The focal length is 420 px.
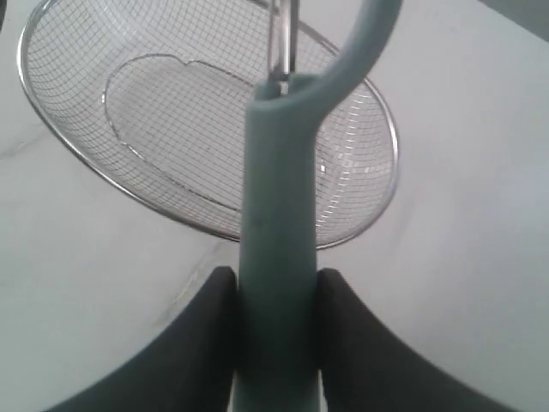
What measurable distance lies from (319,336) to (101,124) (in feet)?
1.06

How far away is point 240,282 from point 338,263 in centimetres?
27.4

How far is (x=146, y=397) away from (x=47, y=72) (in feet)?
1.17

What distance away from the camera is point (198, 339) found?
81 millimetres

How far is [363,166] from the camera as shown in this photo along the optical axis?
0.37 m

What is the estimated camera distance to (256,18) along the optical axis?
38.9cm

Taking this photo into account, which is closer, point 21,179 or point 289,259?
point 289,259

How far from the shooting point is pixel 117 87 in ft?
1.27

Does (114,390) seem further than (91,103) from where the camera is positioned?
No

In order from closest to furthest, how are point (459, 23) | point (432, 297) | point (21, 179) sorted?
point (21, 179) < point (432, 297) < point (459, 23)

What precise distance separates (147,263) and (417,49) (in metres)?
0.38

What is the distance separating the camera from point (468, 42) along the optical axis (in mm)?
516

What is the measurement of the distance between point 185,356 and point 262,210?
3.8cm

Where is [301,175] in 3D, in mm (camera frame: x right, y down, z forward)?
(7, -3, 102)

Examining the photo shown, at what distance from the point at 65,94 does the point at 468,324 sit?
1.309 ft

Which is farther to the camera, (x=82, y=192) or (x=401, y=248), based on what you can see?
(x=401, y=248)

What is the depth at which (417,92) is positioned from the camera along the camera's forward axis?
466 millimetres

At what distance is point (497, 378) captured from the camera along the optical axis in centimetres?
35.3

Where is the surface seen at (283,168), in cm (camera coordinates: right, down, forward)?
(0.2, -0.5, 10.1)

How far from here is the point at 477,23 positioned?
0.53m

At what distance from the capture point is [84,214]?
1.109 feet

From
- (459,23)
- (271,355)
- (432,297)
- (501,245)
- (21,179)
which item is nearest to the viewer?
(271,355)

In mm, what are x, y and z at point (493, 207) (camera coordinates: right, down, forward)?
(219, 20, 424)
